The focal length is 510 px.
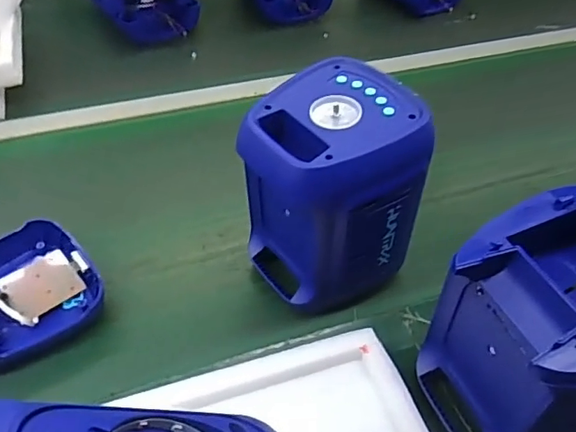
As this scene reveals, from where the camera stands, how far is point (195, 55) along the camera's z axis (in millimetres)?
1079

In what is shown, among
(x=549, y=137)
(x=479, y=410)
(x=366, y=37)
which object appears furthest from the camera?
(x=366, y=37)

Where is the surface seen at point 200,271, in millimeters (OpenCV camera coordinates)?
(-116, 73, 680)

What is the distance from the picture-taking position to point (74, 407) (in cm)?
27.9

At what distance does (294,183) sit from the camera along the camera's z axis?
0.49 meters

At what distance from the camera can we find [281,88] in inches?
21.32

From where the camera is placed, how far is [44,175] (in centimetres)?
91.4

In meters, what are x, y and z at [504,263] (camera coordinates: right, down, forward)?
(0.179, 0.039, 0.423)

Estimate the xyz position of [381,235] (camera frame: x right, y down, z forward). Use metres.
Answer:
(0.102, 0.022, 0.560)

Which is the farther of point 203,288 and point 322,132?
point 203,288

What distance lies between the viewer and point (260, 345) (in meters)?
0.61

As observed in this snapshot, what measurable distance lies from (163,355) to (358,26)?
959 millimetres

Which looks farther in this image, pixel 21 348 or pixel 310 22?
pixel 310 22

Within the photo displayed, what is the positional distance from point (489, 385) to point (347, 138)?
0.26 meters

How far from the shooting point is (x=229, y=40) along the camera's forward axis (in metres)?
1.16

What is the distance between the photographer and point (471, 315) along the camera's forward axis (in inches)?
18.07

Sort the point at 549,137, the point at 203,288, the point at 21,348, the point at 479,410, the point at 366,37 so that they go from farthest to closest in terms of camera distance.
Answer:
the point at 366,37 → the point at 549,137 → the point at 203,288 → the point at 21,348 → the point at 479,410

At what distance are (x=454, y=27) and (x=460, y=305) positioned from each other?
1.00 meters

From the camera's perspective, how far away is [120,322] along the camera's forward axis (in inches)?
24.68

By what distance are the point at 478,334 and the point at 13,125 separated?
0.81 meters

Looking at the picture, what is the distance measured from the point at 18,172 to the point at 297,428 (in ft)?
2.19

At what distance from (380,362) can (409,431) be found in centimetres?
7.4

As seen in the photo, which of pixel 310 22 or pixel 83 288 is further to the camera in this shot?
pixel 310 22
